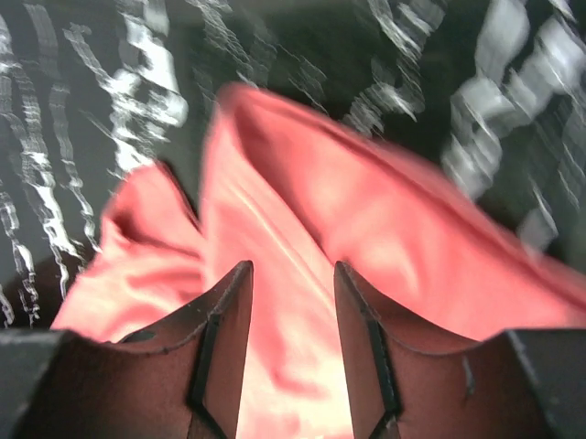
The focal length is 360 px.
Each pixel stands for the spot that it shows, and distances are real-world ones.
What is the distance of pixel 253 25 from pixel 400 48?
8.3cm

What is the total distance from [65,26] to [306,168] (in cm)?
18.8

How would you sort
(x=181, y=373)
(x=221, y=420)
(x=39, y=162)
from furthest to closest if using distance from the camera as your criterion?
(x=39, y=162) → (x=221, y=420) → (x=181, y=373)

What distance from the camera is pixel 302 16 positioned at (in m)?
0.19

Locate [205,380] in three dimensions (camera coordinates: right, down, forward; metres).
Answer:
(-0.019, 0.033, 0.074)

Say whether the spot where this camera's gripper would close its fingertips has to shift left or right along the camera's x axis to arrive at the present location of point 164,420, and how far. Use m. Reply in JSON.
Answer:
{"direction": "left", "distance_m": 0.020}

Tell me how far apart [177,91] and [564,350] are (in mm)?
241

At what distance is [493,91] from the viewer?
179mm

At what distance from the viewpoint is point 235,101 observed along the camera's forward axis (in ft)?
0.71

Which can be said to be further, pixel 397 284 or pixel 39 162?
pixel 39 162

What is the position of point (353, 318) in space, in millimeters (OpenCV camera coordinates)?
(16, 28, 103)

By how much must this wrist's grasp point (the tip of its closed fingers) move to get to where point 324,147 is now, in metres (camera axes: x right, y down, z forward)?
(0.018, -0.063, 0.060)

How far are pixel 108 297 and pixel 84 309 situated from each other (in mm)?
35

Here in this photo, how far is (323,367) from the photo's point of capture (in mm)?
249

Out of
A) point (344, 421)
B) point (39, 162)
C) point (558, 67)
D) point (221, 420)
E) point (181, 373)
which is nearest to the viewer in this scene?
point (181, 373)

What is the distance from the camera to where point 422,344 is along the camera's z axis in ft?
0.22

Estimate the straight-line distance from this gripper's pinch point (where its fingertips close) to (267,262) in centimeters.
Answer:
9.2

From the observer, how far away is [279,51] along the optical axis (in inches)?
7.95

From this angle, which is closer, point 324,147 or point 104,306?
point 324,147

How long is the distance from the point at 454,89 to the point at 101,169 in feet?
0.81

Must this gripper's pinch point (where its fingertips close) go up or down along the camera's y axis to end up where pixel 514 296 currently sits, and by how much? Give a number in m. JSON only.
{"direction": "down", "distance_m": 0.023}

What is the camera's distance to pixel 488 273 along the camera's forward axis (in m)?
0.20

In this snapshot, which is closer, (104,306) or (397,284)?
(397,284)

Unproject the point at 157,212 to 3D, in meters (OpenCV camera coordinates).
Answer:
(-0.102, -0.008, 0.262)

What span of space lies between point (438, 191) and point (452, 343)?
0.480ft

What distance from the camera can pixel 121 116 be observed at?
0.25 meters

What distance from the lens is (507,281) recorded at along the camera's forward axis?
201mm
